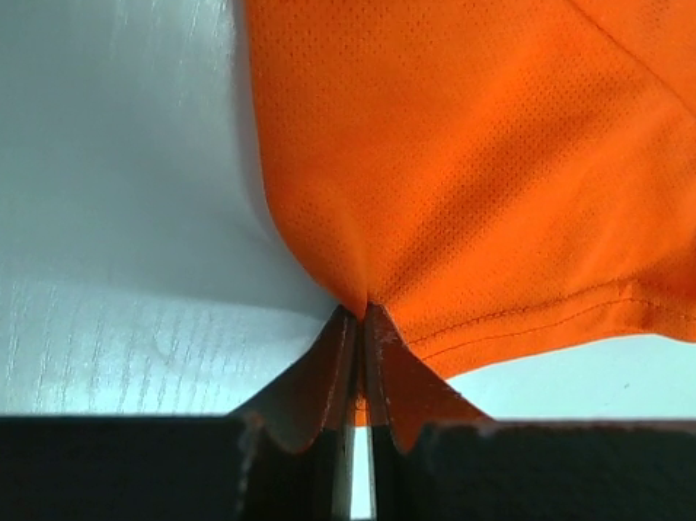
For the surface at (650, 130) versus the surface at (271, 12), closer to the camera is the surface at (271, 12).
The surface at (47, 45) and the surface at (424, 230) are 3.6 inches apart.
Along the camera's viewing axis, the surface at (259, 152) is 4.9 inches out.
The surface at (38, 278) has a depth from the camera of 4.8 inches.
